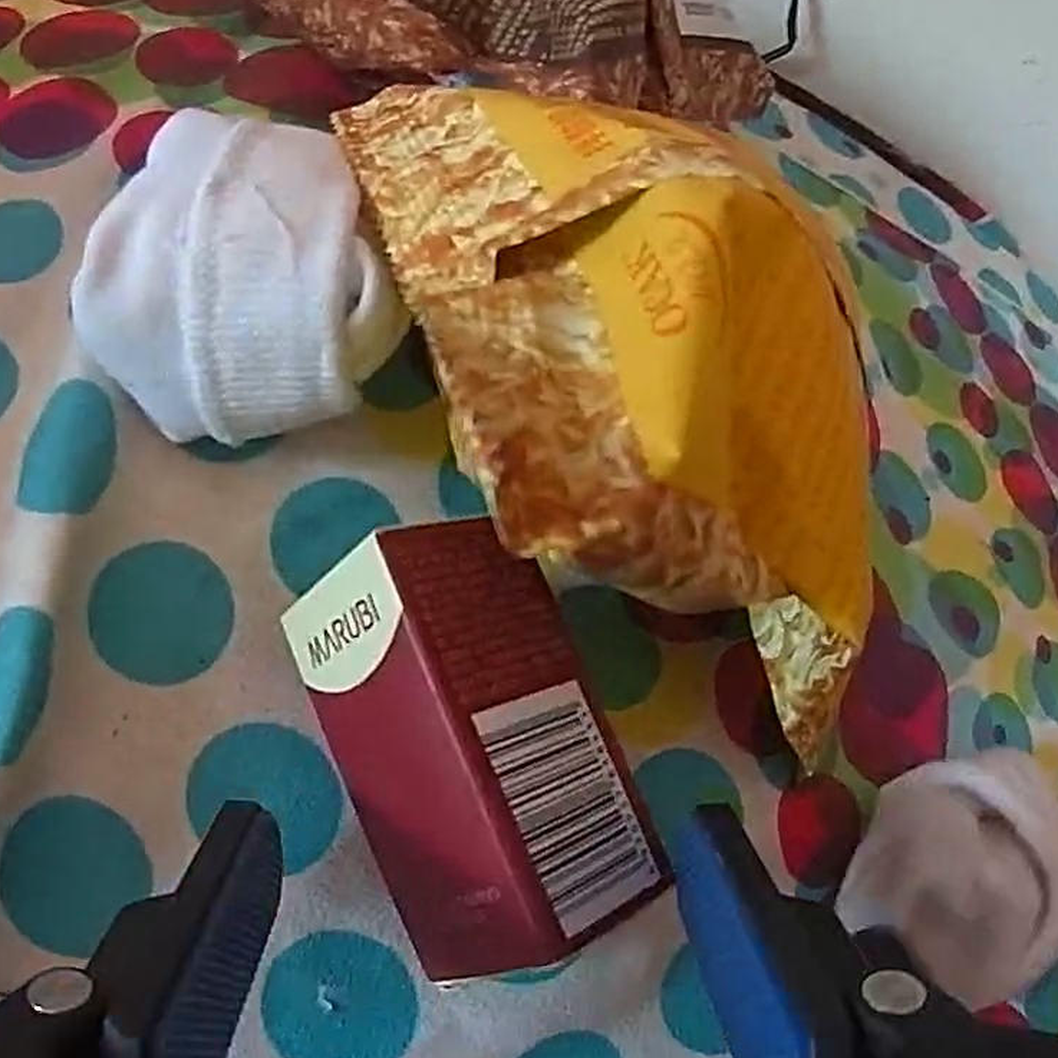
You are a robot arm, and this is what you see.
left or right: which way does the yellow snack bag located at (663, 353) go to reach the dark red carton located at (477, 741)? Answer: left
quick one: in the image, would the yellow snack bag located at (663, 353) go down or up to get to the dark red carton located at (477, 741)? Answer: down
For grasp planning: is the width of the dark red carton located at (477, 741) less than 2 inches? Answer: yes
